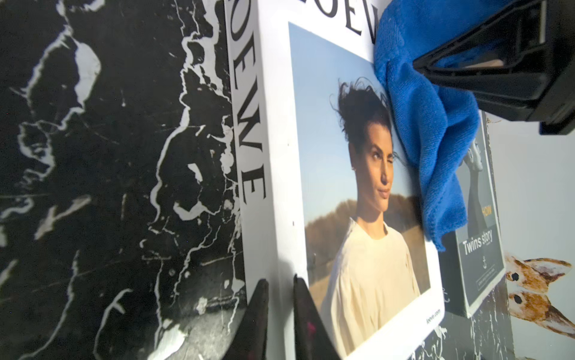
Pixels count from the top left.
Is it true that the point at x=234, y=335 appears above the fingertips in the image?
no
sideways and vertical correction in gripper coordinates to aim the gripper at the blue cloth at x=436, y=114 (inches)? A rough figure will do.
5 inches to the right, 2 inches up
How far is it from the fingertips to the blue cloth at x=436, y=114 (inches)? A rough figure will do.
6 inches
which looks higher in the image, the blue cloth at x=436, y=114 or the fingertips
the blue cloth at x=436, y=114
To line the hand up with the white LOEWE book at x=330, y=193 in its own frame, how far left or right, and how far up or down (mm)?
28 millimetres to the right, 25 millimetres up
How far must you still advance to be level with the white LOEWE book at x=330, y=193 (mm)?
41 millimetres
